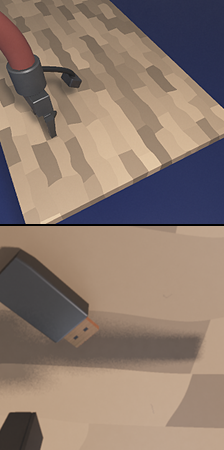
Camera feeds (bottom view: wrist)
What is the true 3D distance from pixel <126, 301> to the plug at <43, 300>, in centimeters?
About 3.5 cm
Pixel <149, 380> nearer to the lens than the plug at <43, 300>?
No
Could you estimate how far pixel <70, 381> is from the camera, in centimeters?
About 16.6 cm
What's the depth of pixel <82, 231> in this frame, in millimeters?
About 121 mm
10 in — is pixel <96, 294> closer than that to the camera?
Yes
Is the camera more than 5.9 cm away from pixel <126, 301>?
Yes
